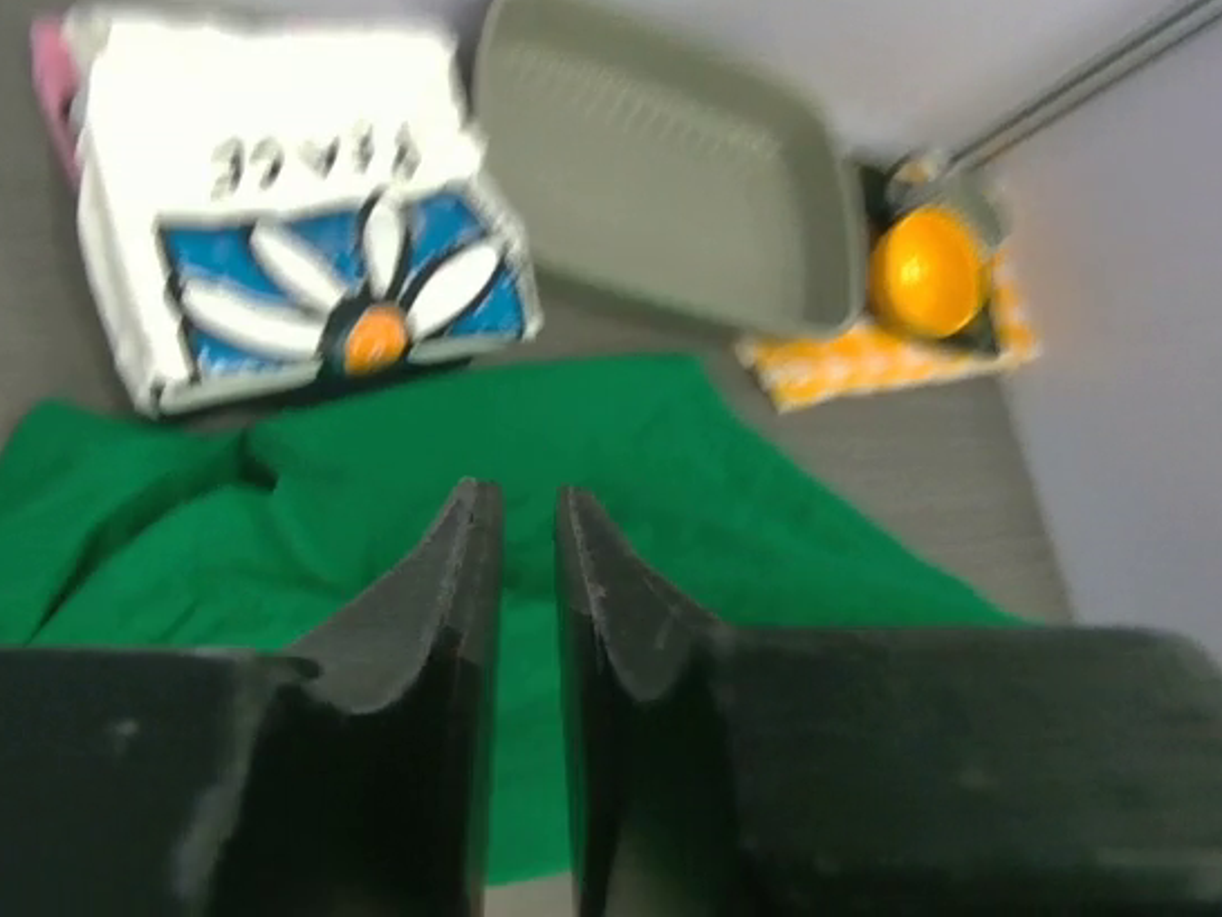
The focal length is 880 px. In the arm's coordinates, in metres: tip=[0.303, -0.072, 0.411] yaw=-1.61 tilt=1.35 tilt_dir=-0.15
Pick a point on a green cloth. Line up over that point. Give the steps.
Green cloth: at (106, 530)
Spot straight below the gripper: (197, 701)
Error right in the picture ≈ -0.061 m
Error up in the picture ≈ 0.080 m
Picture right, in the arm's axes = (cos(yaw), sin(yaw)) = (cos(-1.61), sin(-1.61)) = (-0.039, -0.999)
Picture up, in the arm's axes = (-sin(yaw), cos(yaw)) = (0.999, -0.039)
Move = error right × picture right + error up × picture up = -0.061 × (-0.039, -0.999) + 0.080 × (0.999, -0.039) = (0.082, 0.058) m
New position = tip + move = (0.303, -0.072) + (0.082, 0.058) = (0.385, -0.014) m
Length of the move = √(0.082² + 0.058²) = 0.100 m
Lined up already (within 0.02 m)? 0.100 ≥ 0.02, so no
